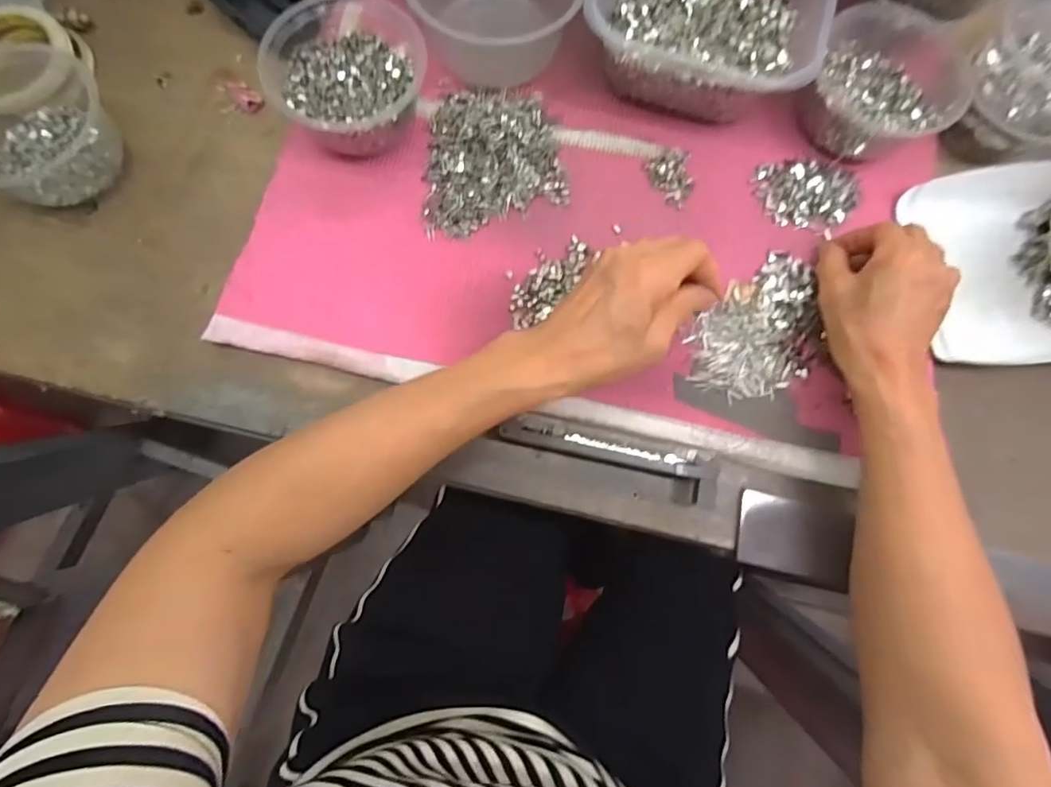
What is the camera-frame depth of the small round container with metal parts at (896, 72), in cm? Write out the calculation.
Edges: (798, 97), (971, 97)
Actual size parallel to the image plane ≈ 13.9 cm
Size in the image = 971 - 798 = 173 px
Focal length ≈ 530 px
Distance = focal length × actual size / size in the image = 530 × 13.9 / 173 = 42.6 cm
